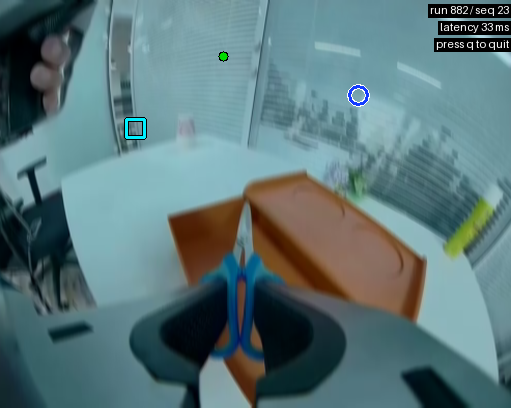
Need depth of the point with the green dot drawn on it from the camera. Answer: About 458 millimetres
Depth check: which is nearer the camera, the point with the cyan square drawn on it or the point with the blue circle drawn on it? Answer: The point with the blue circle drawn on it
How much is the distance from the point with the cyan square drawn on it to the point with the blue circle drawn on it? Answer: About 1398 millimetres
